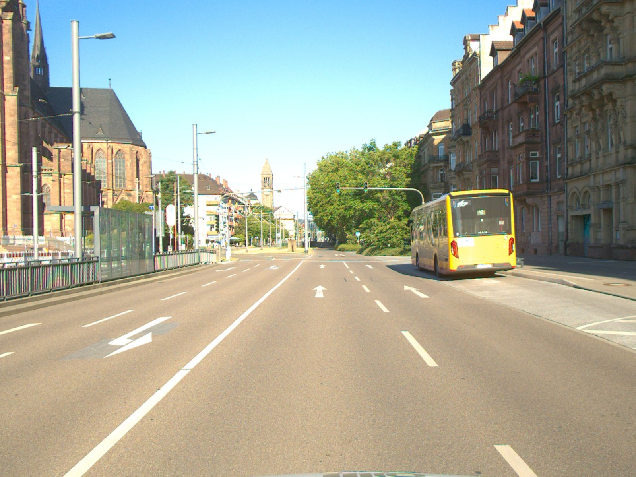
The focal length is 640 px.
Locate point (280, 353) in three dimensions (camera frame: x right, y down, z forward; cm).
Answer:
(-51, 150, 884)

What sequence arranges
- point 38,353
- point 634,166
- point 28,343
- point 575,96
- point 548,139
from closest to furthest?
1. point 38,353
2. point 28,343
3. point 634,166
4. point 575,96
5. point 548,139

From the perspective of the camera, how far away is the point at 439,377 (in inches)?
284

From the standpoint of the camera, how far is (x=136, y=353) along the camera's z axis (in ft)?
30.6

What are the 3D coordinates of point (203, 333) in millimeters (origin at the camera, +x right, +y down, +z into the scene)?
(-1937, 1538, 10989)

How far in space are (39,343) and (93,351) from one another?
6.07ft

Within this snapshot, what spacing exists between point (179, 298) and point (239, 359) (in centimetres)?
1112

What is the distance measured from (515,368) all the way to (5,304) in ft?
44.9

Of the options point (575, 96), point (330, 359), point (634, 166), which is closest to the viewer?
point (330, 359)

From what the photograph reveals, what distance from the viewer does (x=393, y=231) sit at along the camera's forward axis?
62.1m

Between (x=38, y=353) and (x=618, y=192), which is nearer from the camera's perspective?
(x=38, y=353)

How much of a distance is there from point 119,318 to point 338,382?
8339mm

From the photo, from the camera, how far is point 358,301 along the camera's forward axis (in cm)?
1648

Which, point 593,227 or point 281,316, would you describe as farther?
point 593,227

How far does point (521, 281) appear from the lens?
2133cm

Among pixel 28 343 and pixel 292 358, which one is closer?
pixel 292 358

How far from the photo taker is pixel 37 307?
1732 centimetres

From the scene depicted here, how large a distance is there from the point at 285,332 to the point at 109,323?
14.6 feet

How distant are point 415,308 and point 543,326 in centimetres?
370

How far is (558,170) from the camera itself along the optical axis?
1729 inches

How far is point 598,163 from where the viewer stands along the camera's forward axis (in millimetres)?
36429

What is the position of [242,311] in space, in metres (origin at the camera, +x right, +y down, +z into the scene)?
(-1.64, 1.53, 14.08)

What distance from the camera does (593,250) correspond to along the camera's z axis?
121ft
